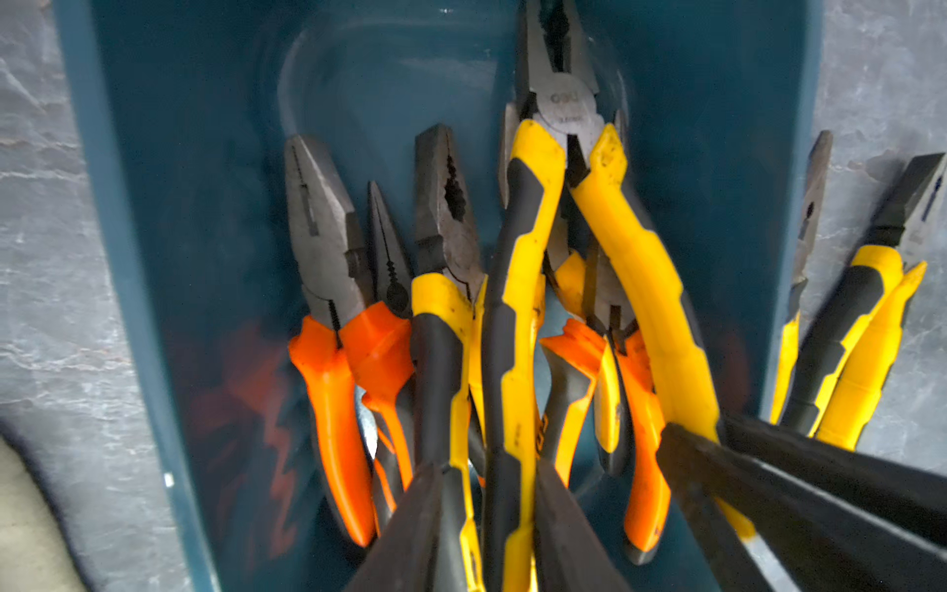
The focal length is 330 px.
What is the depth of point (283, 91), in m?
0.109
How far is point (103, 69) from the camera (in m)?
0.056
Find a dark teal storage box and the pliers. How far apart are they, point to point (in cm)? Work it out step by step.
Dark teal storage box: at (429, 72), depth ≈ 12.2 cm
Pliers: at (350, 344), depth ≈ 10.7 cm
Offset in the image plane ≈ 9.4 cm
Depth offset = 12.2 − 10.7 = 1.5 cm
Total distance = √(offset in the image plane² + depth offset²) = √(9.4² + 1.5²) = 9.5 cm
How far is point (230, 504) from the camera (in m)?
0.088
